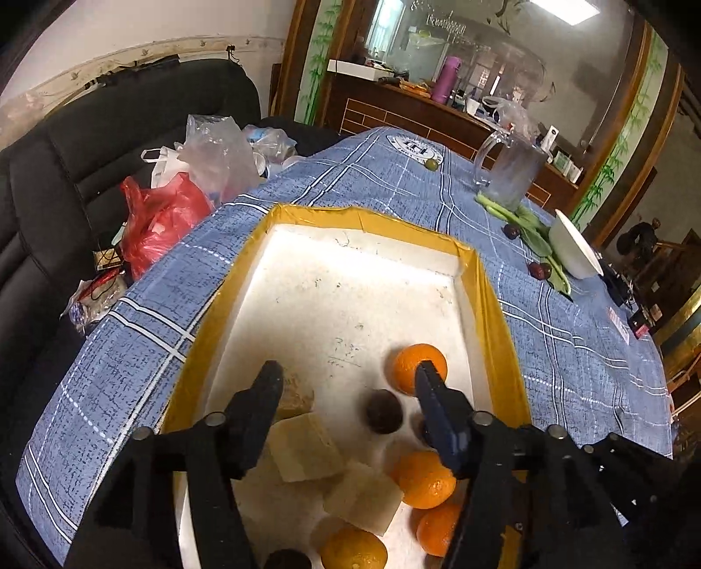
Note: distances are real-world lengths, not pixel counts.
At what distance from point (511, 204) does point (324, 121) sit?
40.68 inches

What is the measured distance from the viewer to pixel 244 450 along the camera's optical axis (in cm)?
6.5

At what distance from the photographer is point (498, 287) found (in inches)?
10.91

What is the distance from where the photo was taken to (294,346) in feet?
0.570

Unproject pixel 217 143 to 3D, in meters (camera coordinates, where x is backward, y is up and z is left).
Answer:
(-0.447, 0.314, 0.273)

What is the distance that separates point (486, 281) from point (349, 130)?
1.126m

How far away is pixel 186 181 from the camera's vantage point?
459 mm

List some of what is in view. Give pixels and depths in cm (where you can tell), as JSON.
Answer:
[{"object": "dark plum", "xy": [384, 411], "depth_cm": 16.0}, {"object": "orange", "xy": [412, 366]}, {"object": "tray", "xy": [490, 307], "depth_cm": 19.4}]

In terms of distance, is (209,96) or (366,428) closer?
(366,428)

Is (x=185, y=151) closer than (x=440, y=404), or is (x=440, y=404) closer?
(x=440, y=404)

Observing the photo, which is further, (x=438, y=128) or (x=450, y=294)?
(x=438, y=128)

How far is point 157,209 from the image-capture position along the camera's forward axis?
1.442 ft

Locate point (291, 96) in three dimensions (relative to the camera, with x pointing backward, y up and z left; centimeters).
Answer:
(-112.0, 104.9, 30.5)

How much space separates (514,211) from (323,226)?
39.3 cm

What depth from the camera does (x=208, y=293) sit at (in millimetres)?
172

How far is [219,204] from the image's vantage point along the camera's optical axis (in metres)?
0.522

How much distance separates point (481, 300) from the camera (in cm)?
20.4
